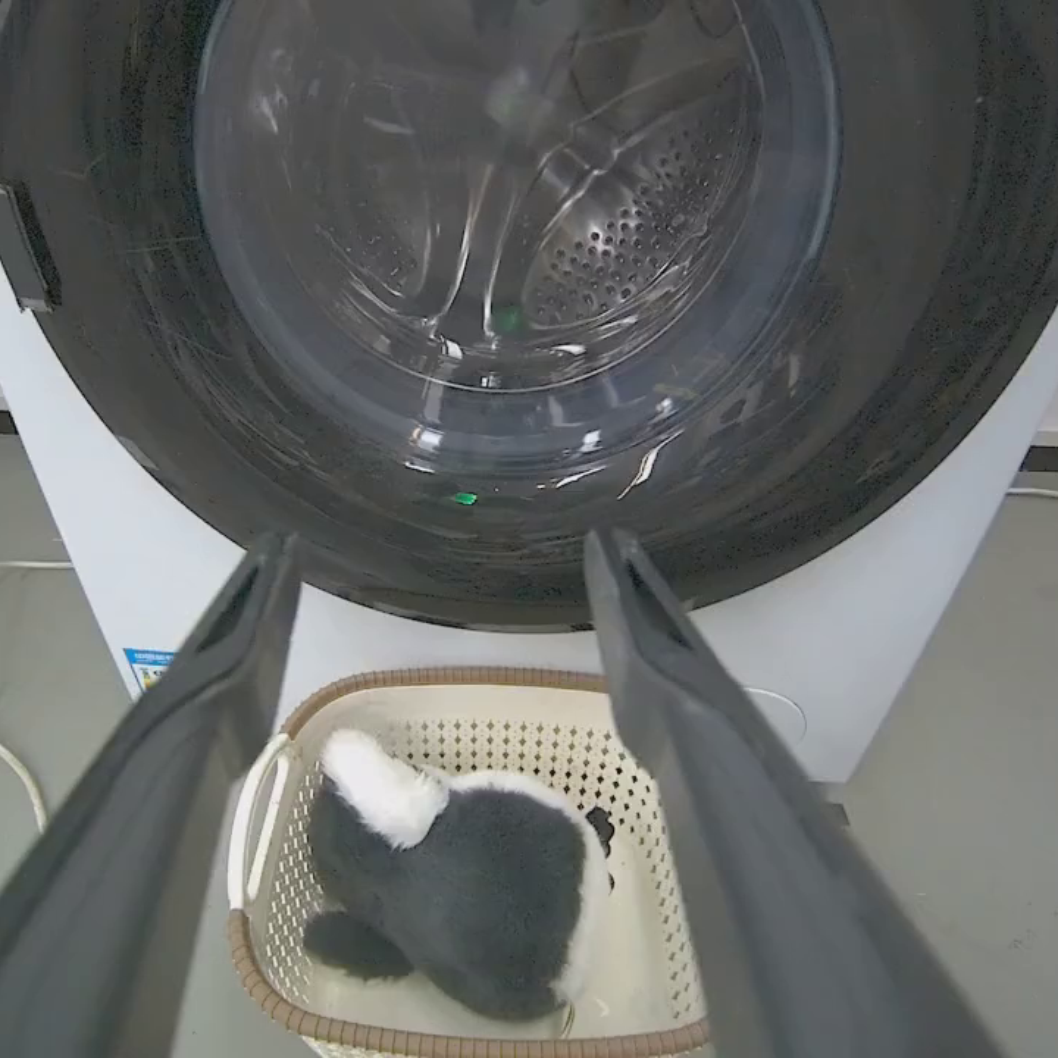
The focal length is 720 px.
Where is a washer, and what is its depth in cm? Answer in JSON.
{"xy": [503, 274], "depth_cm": 40.6}
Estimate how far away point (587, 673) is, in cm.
52.5
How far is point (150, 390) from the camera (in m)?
0.389
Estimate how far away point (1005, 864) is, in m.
0.557
